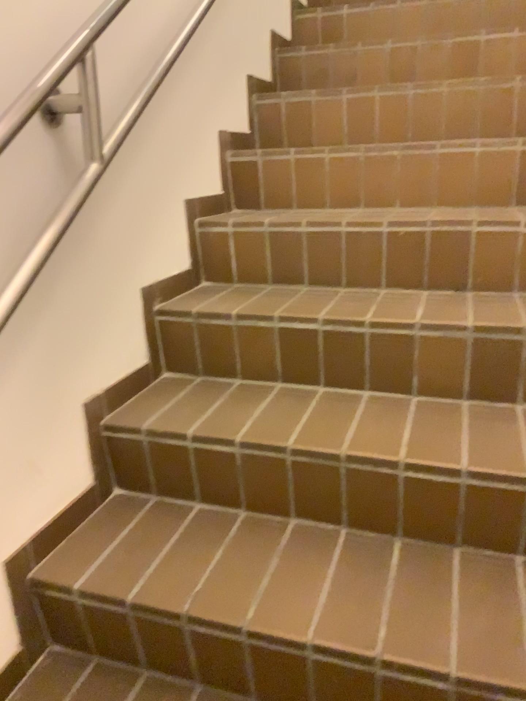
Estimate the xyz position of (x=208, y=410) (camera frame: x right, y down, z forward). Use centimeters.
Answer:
(-12, 15, 128)

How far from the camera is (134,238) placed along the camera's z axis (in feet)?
4.47

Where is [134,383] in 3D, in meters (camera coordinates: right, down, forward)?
(-0.30, 0.10, 1.39)

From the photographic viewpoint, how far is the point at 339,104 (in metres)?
2.00

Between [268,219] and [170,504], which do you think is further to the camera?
[268,219]

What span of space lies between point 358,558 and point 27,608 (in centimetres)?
61

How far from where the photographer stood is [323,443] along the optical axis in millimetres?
1135

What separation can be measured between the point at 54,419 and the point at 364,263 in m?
0.86

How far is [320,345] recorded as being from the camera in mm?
1369

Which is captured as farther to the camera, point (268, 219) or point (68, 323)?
point (268, 219)

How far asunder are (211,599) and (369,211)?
3.49 ft

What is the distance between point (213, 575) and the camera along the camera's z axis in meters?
1.04

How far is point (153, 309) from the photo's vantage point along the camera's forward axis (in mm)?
1431

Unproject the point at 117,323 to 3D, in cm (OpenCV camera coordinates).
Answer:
(-32, -4, 132)

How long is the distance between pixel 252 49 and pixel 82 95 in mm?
1180

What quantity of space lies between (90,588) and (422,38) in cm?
215

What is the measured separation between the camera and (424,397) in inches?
51.4

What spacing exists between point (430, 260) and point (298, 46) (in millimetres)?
1342

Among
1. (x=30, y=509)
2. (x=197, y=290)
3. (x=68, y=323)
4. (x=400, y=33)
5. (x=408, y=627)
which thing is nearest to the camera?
(x=408, y=627)

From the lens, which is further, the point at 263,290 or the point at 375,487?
the point at 263,290

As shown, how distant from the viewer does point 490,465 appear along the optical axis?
1.04 meters

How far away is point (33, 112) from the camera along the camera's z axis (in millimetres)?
999

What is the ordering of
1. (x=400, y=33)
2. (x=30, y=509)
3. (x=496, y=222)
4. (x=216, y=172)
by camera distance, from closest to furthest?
(x=30, y=509), (x=496, y=222), (x=216, y=172), (x=400, y=33)
